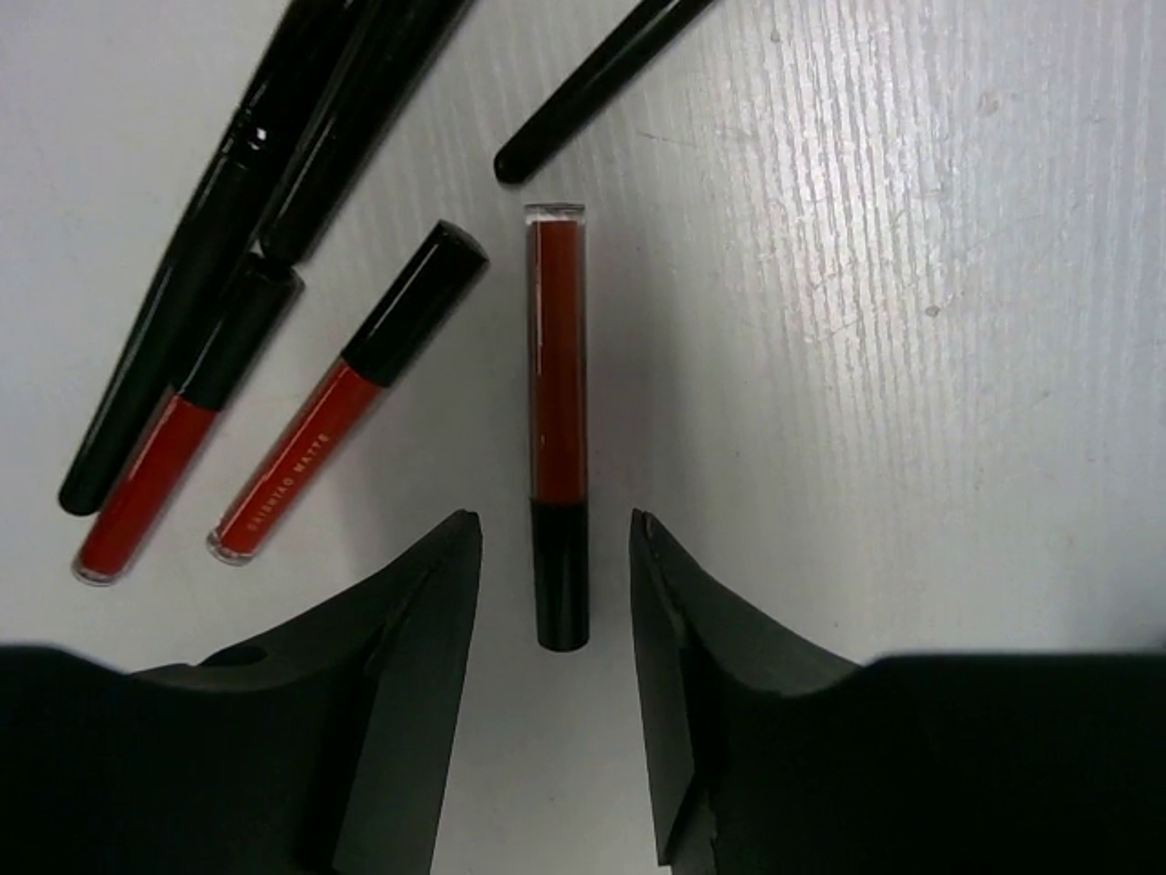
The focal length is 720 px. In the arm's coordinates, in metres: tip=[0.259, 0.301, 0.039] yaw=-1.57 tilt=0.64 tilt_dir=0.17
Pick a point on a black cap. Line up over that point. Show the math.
Black cap: at (439, 274)
Going straight down, the gripper lands at: (564, 505)
Offset right in the picture ≈ -0.027 m
Offset up in the picture ≈ 0.051 m
Picture right, in the arm's axes = (cos(yaw), sin(yaw)) = (cos(-1.57), sin(-1.57)) = (0.001, -1.000)
Picture up, in the arm's axes = (-sin(yaw), cos(yaw)) = (1.000, 0.001)
Move = offset right * picture right + offset up * picture up = -0.027 * (0.001, -1.000) + 0.051 * (1.000, 0.001) = (0.051, 0.027) m
Target = tip + move = (0.259, 0.301) + (0.051, 0.027) = (0.310, 0.328) m
Length of the move = sqrt(0.051^2 + 0.027^2) = 0.058 m
Lined up already (within 0.02 m)? 0.058 >= 0.02, so no
